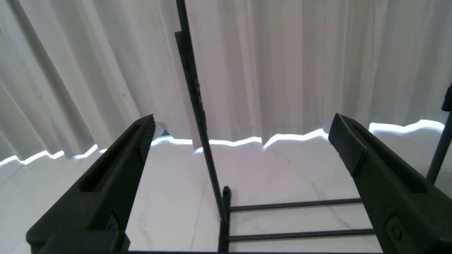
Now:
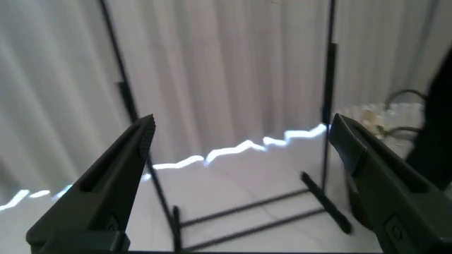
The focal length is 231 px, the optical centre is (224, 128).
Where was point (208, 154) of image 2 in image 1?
[270, 137]
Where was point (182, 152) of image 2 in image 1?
[241, 131]
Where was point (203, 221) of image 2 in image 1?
[255, 210]
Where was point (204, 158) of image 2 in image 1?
[264, 141]
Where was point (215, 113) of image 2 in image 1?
[285, 90]
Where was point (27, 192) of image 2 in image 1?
[97, 147]
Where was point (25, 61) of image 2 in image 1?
[100, 19]
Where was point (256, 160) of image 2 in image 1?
[326, 152]
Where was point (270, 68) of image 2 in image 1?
[363, 39]
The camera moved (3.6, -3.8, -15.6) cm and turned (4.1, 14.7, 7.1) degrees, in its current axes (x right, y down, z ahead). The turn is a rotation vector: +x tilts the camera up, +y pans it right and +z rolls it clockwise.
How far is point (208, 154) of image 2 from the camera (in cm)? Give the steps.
Match in image 1: (270, 137)
Lens distortion: small
Corrected for the turn = (270, 137) rotated by (-4.1, -14.7, -7.1) degrees = (212, 151)
Disparity in x = 212 − 208 = 4 px, too small to triangulate
Estimated depth ≈ 154.0 cm
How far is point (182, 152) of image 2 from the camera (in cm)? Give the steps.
Match in image 1: (241, 131)
Lens distortion: small
Corrected for the turn = (241, 131) rotated by (-4.1, -14.7, -7.1) degrees = (183, 149)
Disparity in y = 149 − 152 = -3 px, too small to triangulate
Estimated depth ≈ 151.1 cm
